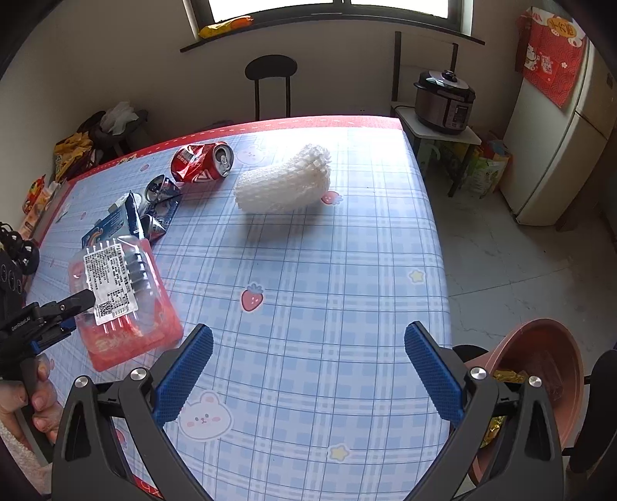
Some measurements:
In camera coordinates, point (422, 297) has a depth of 21.8 cm.
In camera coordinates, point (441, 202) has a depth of 117.6 cm.
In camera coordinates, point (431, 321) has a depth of 20.3 cm.
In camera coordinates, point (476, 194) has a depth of 115.6 cm.
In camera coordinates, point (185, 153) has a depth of 33.3 cm.
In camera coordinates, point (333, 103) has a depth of 110.3 cm.
